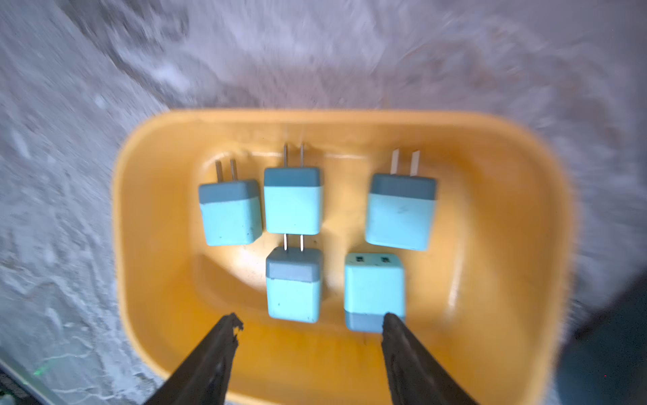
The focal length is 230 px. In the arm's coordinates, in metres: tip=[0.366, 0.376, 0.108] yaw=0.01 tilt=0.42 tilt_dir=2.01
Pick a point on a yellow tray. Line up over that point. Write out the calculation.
Yellow tray: at (488, 280)
Going straight down, the gripper lands at: (335, 259)
Offset right in the image ≈ 0.101 m
Offset up in the image ≈ -0.001 m
Image right, in the arm's axes = (cos(yaw), sin(yaw)) = (cos(0.01), sin(0.01)) = (1.000, 0.010)
Image up, in the arm's axes = (-sin(yaw), cos(yaw)) = (-0.010, 1.000)
Move = offset right × image right + offset up × image up = 0.101 × (1.000, 0.010) + (-0.001) × (-0.010, 1.000) = (0.101, 0.000) m
Target = tip + move = (0.366, 0.376) + (0.101, 0.000) = (0.467, 0.376) m
Distance to move = √(0.101² + 0.000²) = 0.101 m
Lined up before moving (within 0.02 m)? 0.101 ≥ 0.02, so no
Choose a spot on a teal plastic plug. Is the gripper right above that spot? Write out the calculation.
Teal plastic plug: at (401, 210)
Going straight down, the gripper lands at: (335, 259)
Offset right in the image ≈ 0.043 m
Offset up in the image ≈ 0.042 m
Image right, in the arm's axes = (cos(yaw), sin(yaw)) = (cos(0.01), sin(0.01)) = (1.000, 0.010)
Image up, in the arm's axes = (-sin(yaw), cos(yaw)) = (-0.010, 1.000)
Move = offset right × image right + offset up × image up = 0.043 × (1.000, 0.010) + 0.042 × (-0.010, 1.000) = (0.043, 0.042) m
Target = tip + move = (0.366, 0.376) + (0.043, 0.042) = (0.409, 0.418) m
Distance to move = √(0.043² + 0.042²) = 0.060 m
Lined up (within 0.02 m)? 0.060 ≥ 0.02, so no
